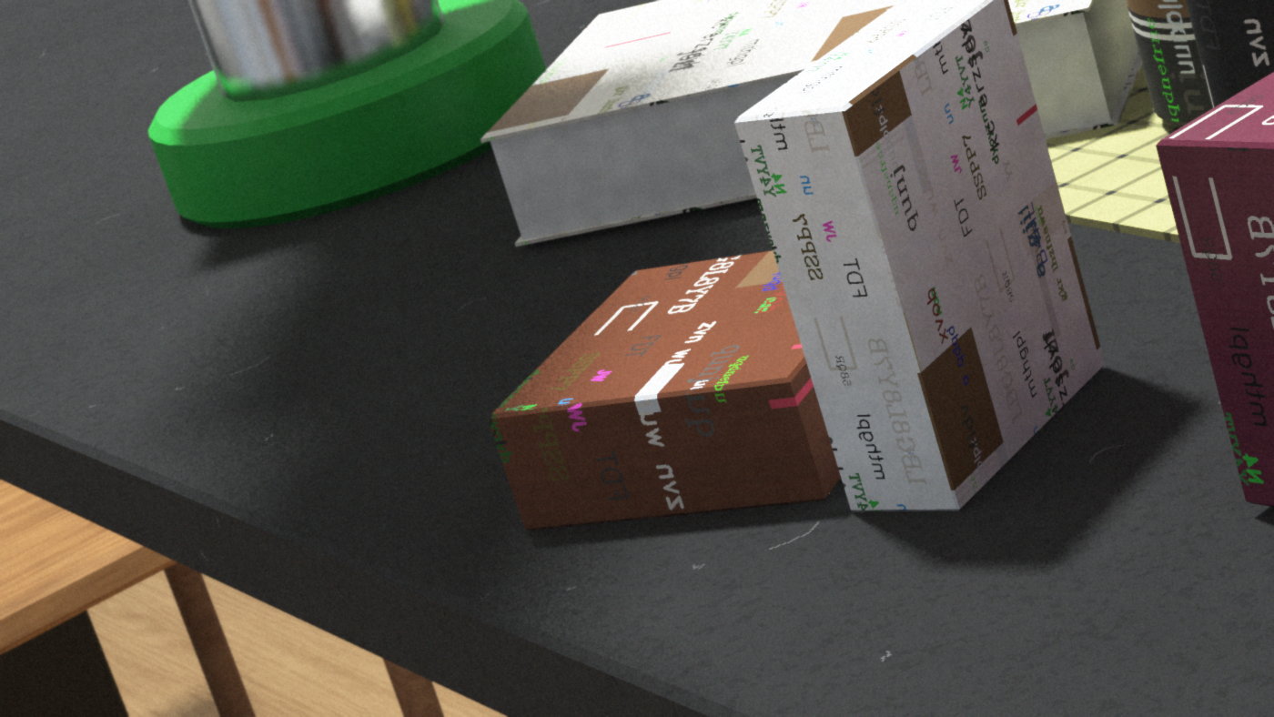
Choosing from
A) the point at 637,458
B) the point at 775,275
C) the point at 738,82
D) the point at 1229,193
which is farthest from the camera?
the point at 738,82

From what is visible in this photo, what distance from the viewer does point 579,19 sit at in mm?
1118

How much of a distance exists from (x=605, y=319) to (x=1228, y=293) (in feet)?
0.61

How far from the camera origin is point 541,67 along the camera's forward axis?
1003 mm

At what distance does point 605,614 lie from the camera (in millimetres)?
597

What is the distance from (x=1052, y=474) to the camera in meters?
0.60

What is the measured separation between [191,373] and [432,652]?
214 mm

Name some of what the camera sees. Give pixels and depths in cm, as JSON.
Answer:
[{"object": "box", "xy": [670, 404], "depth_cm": 62.3}]

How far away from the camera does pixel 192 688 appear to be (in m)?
2.99

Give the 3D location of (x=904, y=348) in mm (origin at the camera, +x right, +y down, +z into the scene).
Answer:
(52, -2, 582)

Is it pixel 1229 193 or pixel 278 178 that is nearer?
pixel 1229 193

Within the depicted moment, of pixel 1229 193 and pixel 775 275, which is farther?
pixel 775 275

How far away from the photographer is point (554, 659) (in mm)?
595

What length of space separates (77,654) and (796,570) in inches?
77.09

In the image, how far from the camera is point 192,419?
80.0cm

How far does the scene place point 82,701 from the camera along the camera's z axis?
8.142 ft

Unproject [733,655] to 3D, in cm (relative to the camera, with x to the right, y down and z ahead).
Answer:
(1.8, 5.6, 56.2)

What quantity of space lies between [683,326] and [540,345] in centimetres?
11.6
